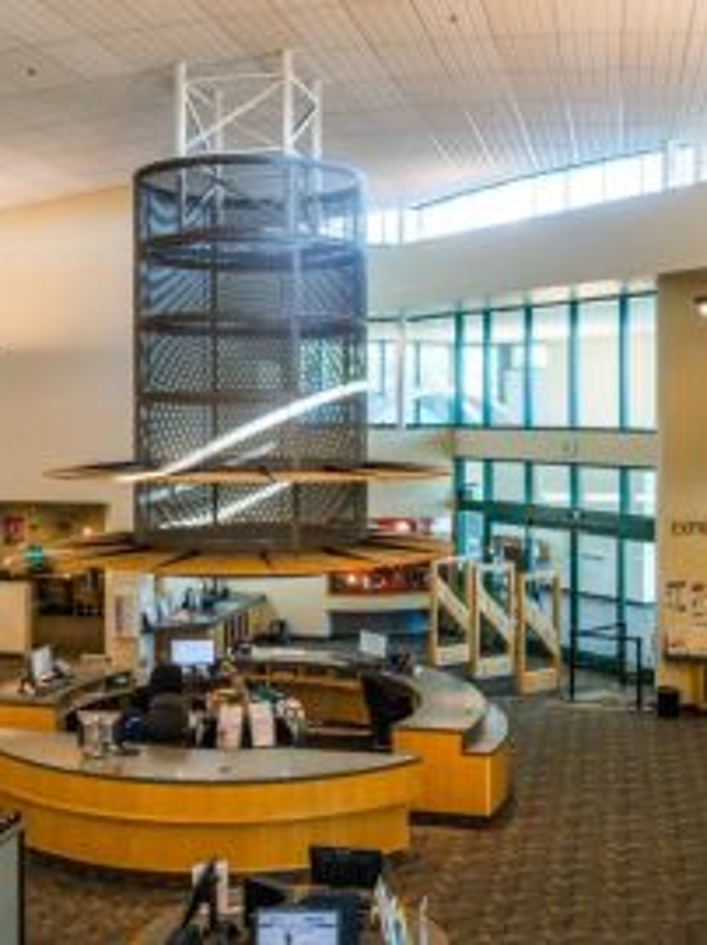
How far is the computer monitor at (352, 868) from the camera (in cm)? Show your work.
Edges: (309, 864), (385, 869)
Physical size ~ 38.0 cm
Size in the image = sqrt((385 - 309)**2 + (869 - 864)**2) = 76 px
Focal length ~ 1290 px
Depth = focal length * physical size / size in the image = 1290 * 38.0 / 76 = 645.0 cm
